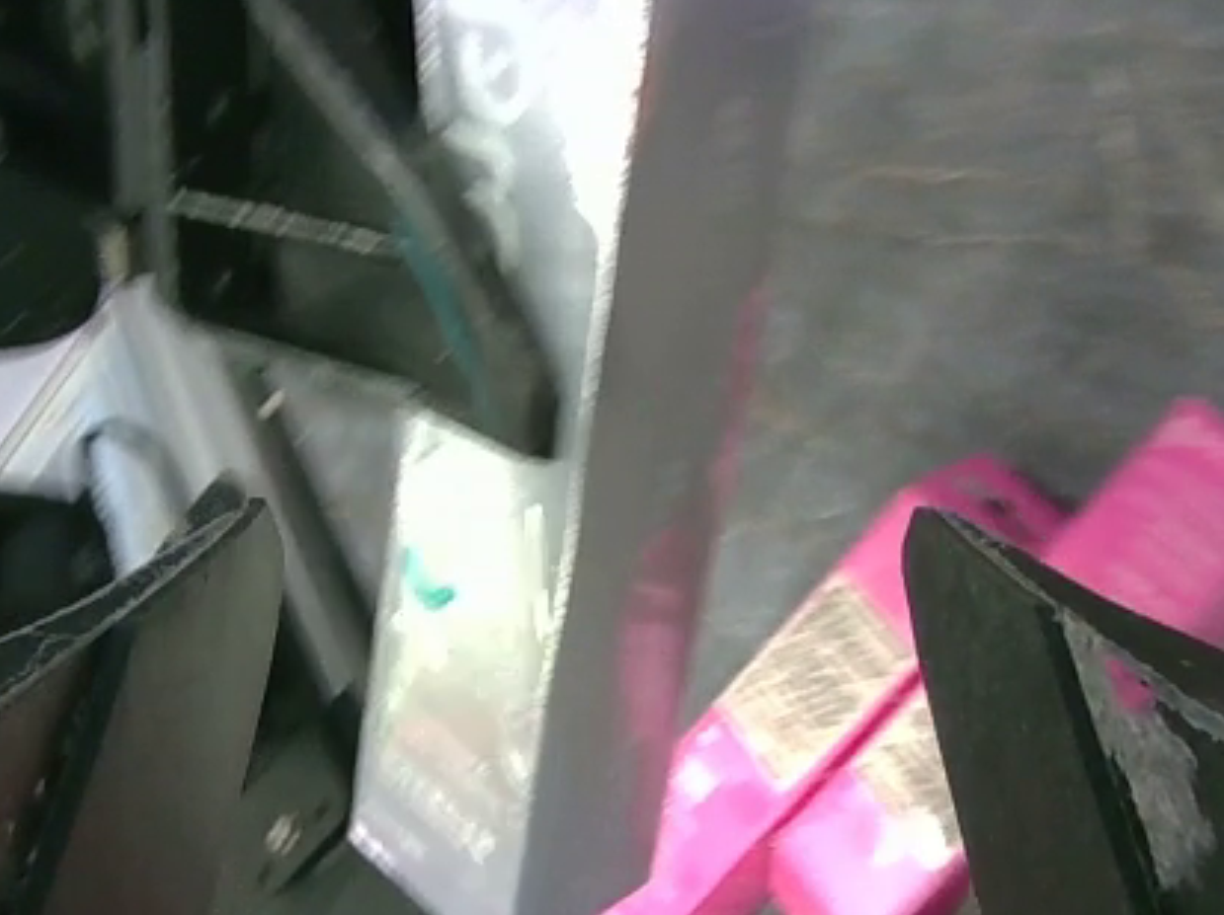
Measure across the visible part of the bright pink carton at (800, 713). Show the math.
Actual span ~ 3.8 cm
Edges: (744, 669), (849, 751)
Apparent span = sqrt((849 - 744)**2 + (751 - 669)**2) = 133 px
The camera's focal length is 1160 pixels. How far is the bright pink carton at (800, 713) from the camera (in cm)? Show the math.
Distance from the camera = focal length * actual span / apparent span = 1160 * 3.8 / 133 = 33.1 cm
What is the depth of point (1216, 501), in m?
0.269
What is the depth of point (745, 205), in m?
0.167
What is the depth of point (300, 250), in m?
0.198
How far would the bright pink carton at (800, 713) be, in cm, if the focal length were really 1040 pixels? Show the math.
Distance from the camera = focal length * actual span / apparent span = 1040 * 3.8 / 133 = 29.7 cm
